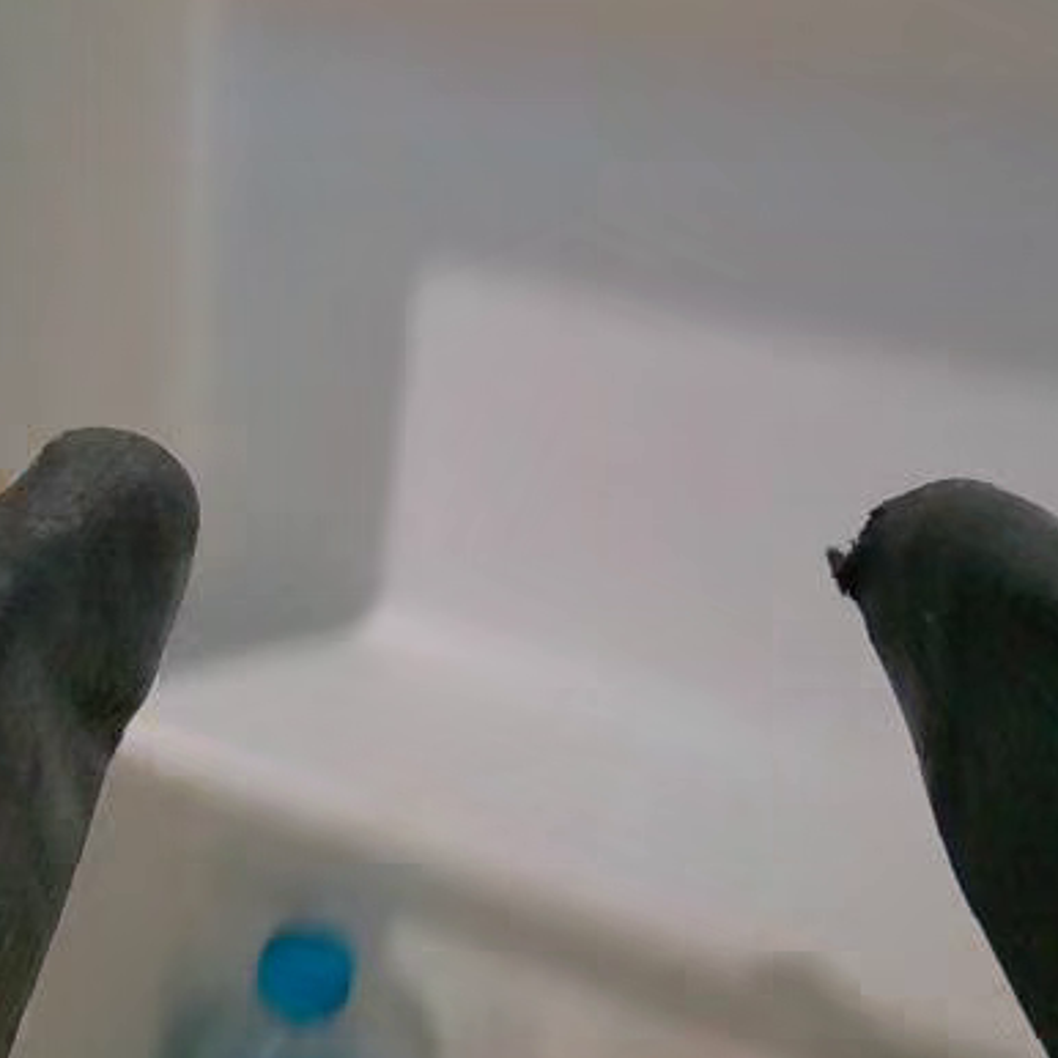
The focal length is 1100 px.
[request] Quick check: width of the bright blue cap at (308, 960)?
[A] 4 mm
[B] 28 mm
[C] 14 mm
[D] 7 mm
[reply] [B]
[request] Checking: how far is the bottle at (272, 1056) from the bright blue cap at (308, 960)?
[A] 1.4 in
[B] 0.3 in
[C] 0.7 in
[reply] [A]
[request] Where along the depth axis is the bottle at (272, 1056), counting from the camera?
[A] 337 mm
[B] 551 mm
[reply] [A]
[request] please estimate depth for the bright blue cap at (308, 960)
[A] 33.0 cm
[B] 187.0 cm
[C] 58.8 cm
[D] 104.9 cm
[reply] [A]
